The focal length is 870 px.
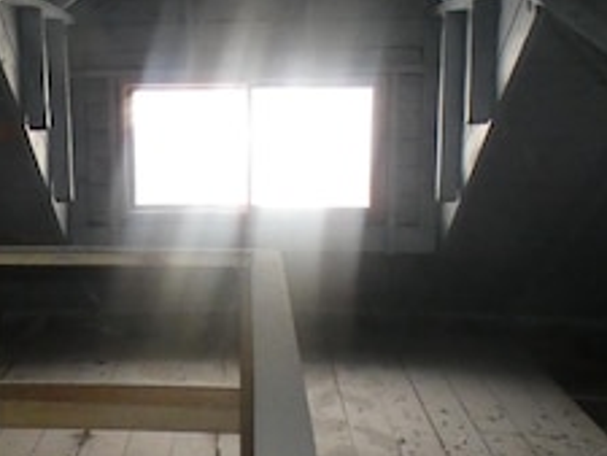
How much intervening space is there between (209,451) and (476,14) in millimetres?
2403

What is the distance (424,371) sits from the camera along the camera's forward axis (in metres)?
4.91

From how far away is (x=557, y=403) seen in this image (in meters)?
4.54

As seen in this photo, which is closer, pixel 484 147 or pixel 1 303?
pixel 484 147

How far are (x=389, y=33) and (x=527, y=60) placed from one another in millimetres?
1094

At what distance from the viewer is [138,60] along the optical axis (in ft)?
16.2

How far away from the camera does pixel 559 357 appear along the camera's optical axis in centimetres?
542

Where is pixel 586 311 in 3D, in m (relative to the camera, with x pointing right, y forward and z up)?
(1.75, 5.91, -0.52)

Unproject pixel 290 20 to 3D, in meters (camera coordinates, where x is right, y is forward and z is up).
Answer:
(-0.09, 4.91, 1.18)

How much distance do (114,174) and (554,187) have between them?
2482 mm

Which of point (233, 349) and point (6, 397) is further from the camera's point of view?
point (233, 349)

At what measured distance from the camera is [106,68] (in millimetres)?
4929

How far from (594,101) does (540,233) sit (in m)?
1.15

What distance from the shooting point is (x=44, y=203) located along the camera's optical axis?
4.82m

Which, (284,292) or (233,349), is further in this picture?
(233,349)

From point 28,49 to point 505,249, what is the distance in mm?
3002

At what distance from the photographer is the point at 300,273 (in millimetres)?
5534

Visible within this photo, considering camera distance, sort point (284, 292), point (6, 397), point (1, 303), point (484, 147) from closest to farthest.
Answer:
point (284, 292) < point (6, 397) < point (484, 147) < point (1, 303)

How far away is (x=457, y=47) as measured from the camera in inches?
185

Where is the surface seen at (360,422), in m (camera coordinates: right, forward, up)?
(0.24, 4.16, -0.90)

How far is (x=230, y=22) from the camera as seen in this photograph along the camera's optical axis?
4902mm

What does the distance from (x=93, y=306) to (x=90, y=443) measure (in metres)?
1.96

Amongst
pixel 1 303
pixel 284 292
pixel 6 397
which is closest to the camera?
pixel 284 292
